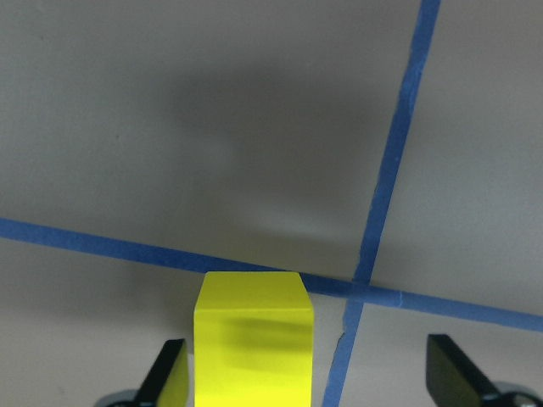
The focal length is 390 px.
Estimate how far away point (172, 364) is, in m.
0.126
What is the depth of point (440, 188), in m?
0.208
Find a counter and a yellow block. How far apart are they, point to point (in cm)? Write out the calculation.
Counter: pixel (128, 128), depth ~ 19.4 cm
Yellow block: pixel (253, 339), depth ~ 15.9 cm
Offset in the image plane ~ 11.2 cm
Depth offset = 19.4 - 15.9 = 3.5 cm
Total distance = sqrt(offset in the image plane**2 + depth offset**2) = sqrt(11.2**2 + 3.5**2) = 11.7 cm
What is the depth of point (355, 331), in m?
0.215
